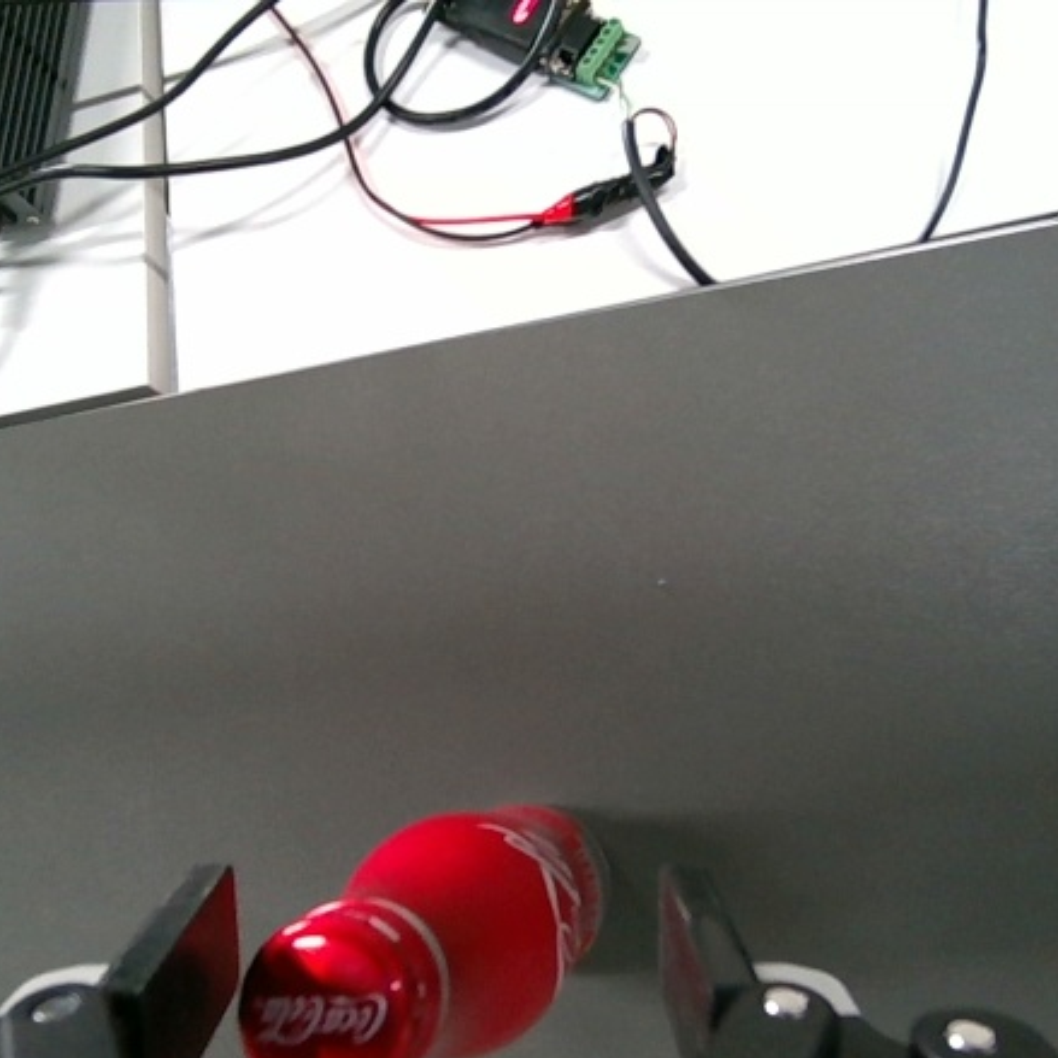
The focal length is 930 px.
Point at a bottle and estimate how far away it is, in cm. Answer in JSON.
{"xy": [454, 933], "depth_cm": 17.4}
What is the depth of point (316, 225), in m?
0.402
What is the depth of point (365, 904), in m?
0.156
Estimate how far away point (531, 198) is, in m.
0.384
